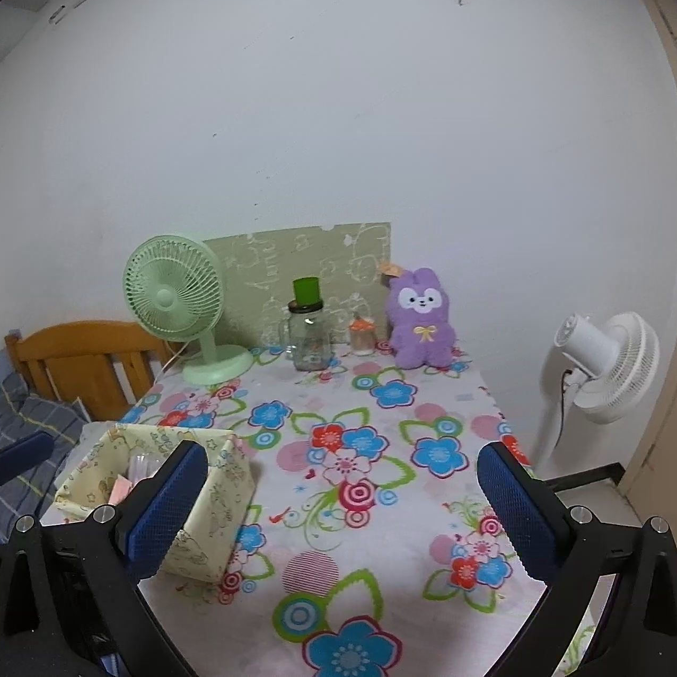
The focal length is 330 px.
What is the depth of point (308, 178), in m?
0.641
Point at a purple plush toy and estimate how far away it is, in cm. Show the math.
Location: (422, 335)
Edges: (390, 322), (448, 316)
Apparent size = √((448 − 390)² + (322 − 316)²) = 58 px
Real size ≈ 12.1 cm
Depth = focal length × real size ÷ apparent size = 330 × 12.1 ÷ 58 = 68.8 cm
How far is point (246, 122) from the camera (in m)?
0.582
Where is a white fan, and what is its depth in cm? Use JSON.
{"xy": [616, 359], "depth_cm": 55.0}
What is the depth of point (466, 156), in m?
0.594
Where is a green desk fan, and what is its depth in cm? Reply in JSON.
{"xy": [172, 275], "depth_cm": 51.2}
